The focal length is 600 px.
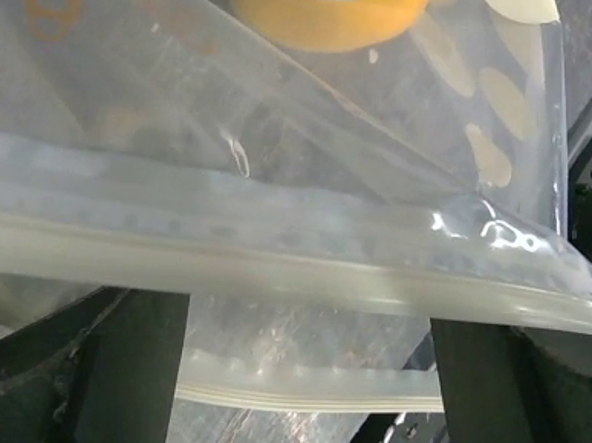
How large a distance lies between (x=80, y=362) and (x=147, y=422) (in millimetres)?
36

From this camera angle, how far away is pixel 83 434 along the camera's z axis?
3.26 inches

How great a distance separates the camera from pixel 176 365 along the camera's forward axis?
13.7 cm

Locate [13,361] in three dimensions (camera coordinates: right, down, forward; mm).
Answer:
(-37, 18, 81)

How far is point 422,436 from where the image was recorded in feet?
1.067

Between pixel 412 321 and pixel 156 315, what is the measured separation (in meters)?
0.209

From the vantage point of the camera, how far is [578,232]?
43.8 centimetres

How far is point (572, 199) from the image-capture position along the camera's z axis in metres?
0.449

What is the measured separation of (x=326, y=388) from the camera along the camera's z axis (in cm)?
25.6

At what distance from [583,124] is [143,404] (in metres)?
0.486

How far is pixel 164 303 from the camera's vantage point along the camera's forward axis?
0.126 m

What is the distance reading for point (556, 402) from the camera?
71 millimetres

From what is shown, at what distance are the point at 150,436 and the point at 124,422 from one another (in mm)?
17

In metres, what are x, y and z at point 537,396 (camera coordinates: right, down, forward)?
(0.031, 0.022, 0.077)

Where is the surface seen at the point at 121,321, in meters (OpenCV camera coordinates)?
(-0.028, 0.016, 0.099)

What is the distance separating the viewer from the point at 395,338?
295 millimetres
